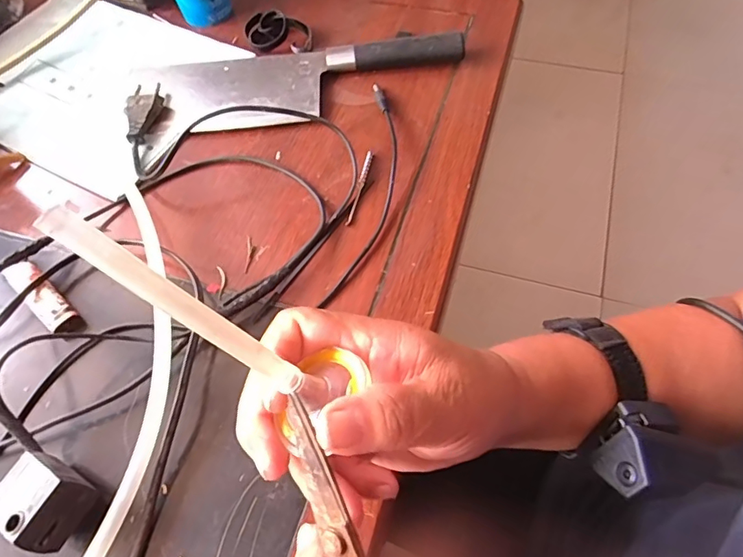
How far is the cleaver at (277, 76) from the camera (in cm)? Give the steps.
Edges: (139, 93), (465, 53)
Physical size ≈ 28.5 cm
Size in pixels = sqrt((465 - 139)^2 + (93 - 53)^2) = 328 px
Focal length ≈ 500 px
Depth = focal length * physical size / size in pixels = 500 * 28.5 / 328 = 43.4 cm
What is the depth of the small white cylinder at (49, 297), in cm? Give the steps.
Edges: (13, 265), (72, 331)
Physical size ≈ 6.2 cm
Size in pixels = sqrt((72 - 13)^2 + (331 - 265)^2) = 89 px
Depth = focal length * physical size / size in pixels = 500 * 6.2 / 89 = 34.8 cm
